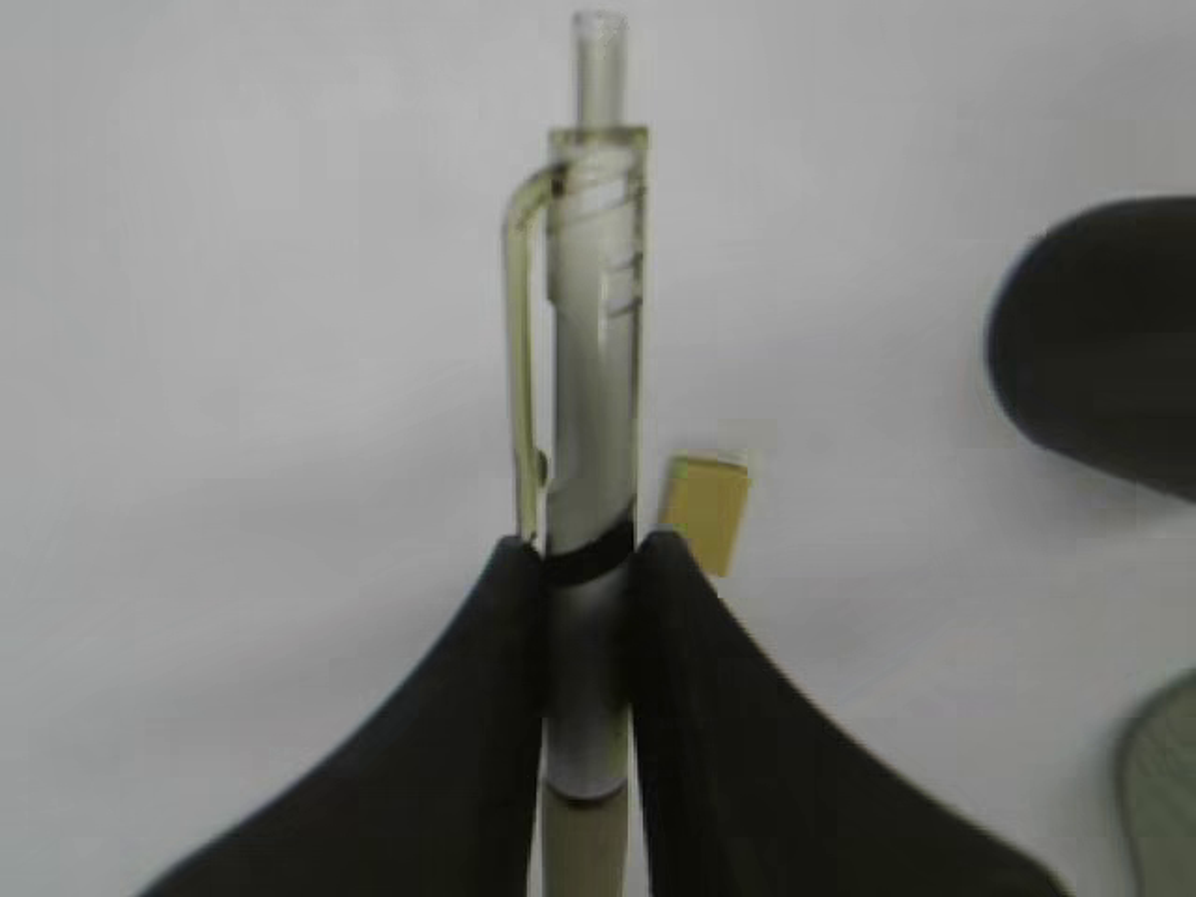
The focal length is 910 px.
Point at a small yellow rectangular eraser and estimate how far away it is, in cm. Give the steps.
Pixel: (707, 490)
Edge pixels: (663, 504), (738, 523)
Apparent span = √((738 - 663)² + (523 - 504)²) = 77 px
Physical span ≈ 2.2 cm
Depth = focal length · physical span / apparent span = 910 · 2.2 / 77 = 26.0 cm
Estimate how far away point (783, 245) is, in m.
0.256
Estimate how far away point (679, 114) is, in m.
0.248
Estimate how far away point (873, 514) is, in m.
0.274
